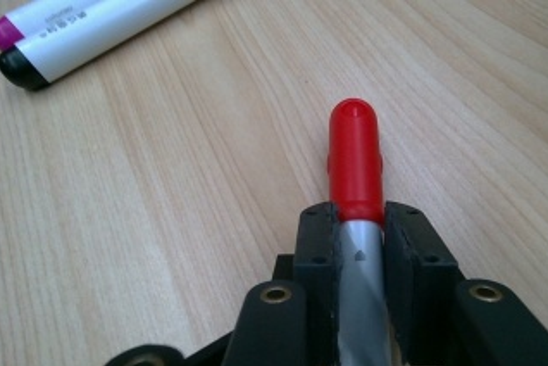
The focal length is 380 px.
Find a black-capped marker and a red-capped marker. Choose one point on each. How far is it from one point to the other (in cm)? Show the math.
Black-capped marker: at (69, 52), depth ≈ 13.7 cm
Red-capped marker: at (355, 159), depth ≈ 9.9 cm
Difference across the image ≈ 11.2 cm
Depth difference = 13.7 - 9.9 = 3.8 cm
Total distance = √(difference across the image² + depth difference²) = √(11.2² + 3.8²) = 11.8 cm
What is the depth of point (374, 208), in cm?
9.4
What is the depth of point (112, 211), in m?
0.121
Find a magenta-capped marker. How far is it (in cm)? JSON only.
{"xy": [6, 31], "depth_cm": 13.8}
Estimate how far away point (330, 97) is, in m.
0.144
